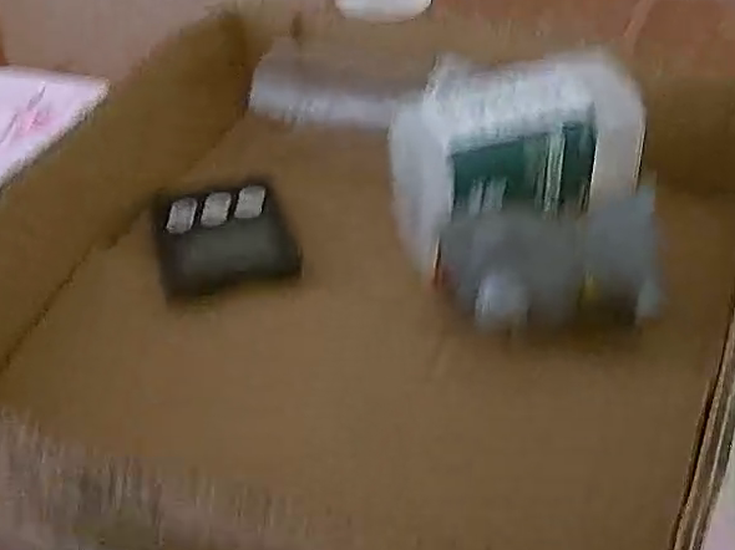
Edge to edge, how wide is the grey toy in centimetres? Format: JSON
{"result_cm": 3.5}
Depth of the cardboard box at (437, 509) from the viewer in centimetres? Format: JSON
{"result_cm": 26.9}
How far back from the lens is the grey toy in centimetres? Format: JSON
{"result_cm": 28.3}
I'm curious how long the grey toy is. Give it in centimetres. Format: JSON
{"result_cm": 7.0}
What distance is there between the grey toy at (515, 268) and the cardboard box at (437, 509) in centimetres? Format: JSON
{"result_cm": 7.7}
